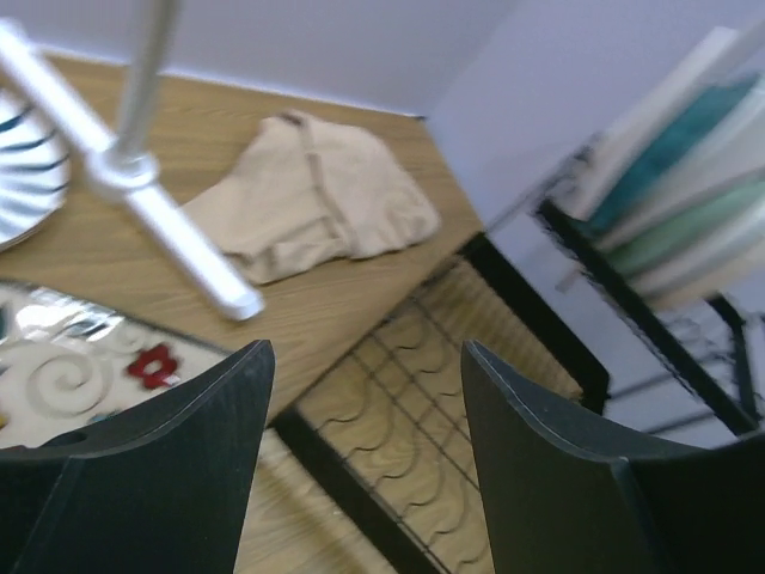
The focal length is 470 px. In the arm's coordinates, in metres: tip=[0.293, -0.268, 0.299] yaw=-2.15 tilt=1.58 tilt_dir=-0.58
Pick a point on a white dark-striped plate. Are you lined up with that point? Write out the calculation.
White dark-striped plate: pixel (32, 152)
Where the gripper would land if lowered straight down: (170, 528)
Gap right in the image ≈ -0.199 m
Gap up in the image ≈ 0.276 m
Image right, in the arm's axes = (cos(yaw), sin(yaw)) = (cos(-2.15), sin(-2.15)) = (-0.547, -0.837)
Image up, in the arm's axes = (-sin(yaw), cos(yaw)) = (0.837, -0.547)
Move = gap right · image right + gap up · image up = -0.199 · (-0.547, -0.837) + 0.276 · (0.837, -0.547) = (0.340, 0.016) m
Goal = tip + move = (0.293, -0.268) + (0.340, 0.016) = (0.633, -0.252) m
Length of the move = √(0.340² + 0.016²) = 0.340 m
Lined up (within 0.02 m)? 0.340 ≥ 0.02, so no
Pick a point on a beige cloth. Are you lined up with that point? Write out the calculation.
Beige cloth: pixel (317, 191)
Where the gripper would land if lowered straight down: (170, 528)
Gap right in the image ≈ 0.059 m
Gap up in the image ≈ 0.376 m
Image right, in the arm's axes = (cos(yaw), sin(yaw)) = (cos(-2.15), sin(-2.15)) = (-0.547, -0.837)
Image up, in the arm's axes = (-sin(yaw), cos(yaw)) = (0.837, -0.547)
Move = gap right · image right + gap up · image up = 0.059 · (-0.547, -0.837) + 0.376 · (0.837, -0.547) = (0.282, -0.255) m
Goal = tip + move = (0.293, -0.268) + (0.282, -0.255) = (0.575, -0.523) m
Length of the move = √(0.282² + (-0.255)²) = 0.380 m
Lined up (within 0.02 m)? 0.380 ≥ 0.02, so no
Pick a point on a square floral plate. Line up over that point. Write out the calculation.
Square floral plate: pixel (80, 361)
Where the gripper would land if lowered straight down: (170, 528)
Gap right in the image ≈ -0.094 m
Gap up in the image ≈ 0.102 m
Image right, in the arm's axes = (cos(yaw), sin(yaw)) = (cos(-2.15), sin(-2.15)) = (-0.547, -0.837)
Image up, in the arm's axes = (-sin(yaw), cos(yaw)) = (0.837, -0.547)
Move = gap right · image right + gap up · image up = -0.094 · (-0.547, -0.837) + 0.102 · (0.837, -0.547) = (0.137, 0.023) m
Goal = tip + move = (0.293, -0.268) + (0.137, 0.023) = (0.430, -0.245) m
Length of the move = √(0.137² + 0.023²) = 0.139 m
Already lined up (within 0.02 m)? 0.139 ≥ 0.02, so no
